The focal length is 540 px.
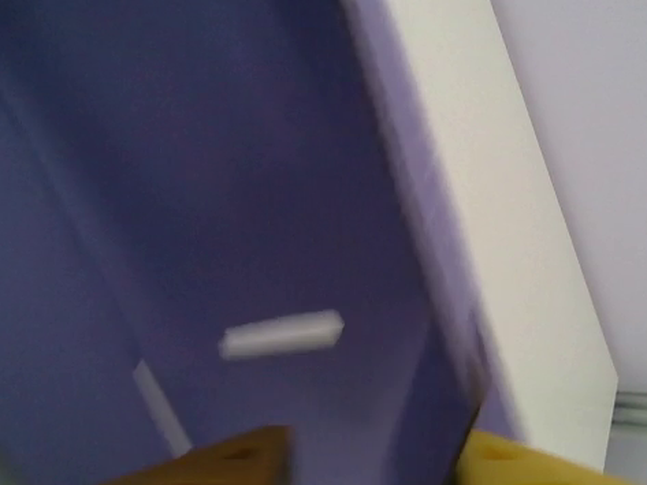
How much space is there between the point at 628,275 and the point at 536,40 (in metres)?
0.250

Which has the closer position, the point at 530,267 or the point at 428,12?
the point at 428,12

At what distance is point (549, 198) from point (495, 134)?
0.113m

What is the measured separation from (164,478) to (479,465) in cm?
4.4

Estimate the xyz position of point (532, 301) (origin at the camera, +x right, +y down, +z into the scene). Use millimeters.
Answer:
(163, 46, 405)

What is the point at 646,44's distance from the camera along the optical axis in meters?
0.360

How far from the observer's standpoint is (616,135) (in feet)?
1.358

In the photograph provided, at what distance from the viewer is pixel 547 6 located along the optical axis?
37.9 cm

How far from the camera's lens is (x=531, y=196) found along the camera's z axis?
42.3 cm

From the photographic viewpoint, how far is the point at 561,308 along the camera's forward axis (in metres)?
0.454

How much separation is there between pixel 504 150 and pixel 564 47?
3.63 inches

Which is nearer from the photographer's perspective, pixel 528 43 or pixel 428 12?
pixel 428 12

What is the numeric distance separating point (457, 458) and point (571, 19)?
391 millimetres

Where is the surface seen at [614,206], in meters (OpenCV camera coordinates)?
(0.259, -0.032, 0.456)

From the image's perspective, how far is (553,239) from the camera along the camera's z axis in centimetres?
45.5

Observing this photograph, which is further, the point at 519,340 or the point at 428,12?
the point at 519,340

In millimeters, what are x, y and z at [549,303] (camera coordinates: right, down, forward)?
(188, 51, 431)

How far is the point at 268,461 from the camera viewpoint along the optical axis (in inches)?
3.05

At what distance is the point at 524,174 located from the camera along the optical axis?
414 millimetres

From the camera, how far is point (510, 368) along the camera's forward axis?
1.185 ft

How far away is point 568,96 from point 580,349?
233 mm
